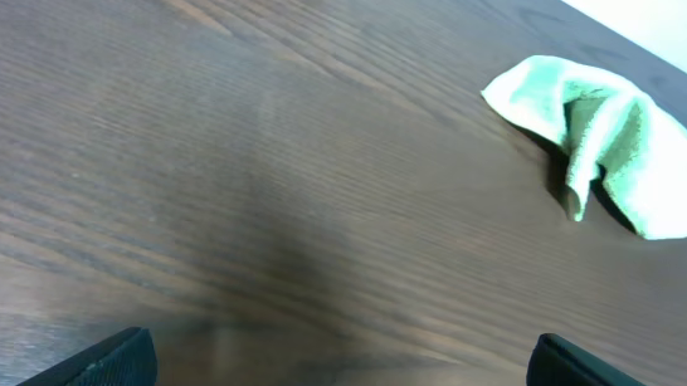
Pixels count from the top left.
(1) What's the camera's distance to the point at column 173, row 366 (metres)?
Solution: Approximately 0.165m.
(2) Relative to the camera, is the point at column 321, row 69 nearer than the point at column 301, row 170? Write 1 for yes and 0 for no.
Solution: 0
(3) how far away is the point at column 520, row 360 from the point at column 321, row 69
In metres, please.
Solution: Approximately 0.229m.
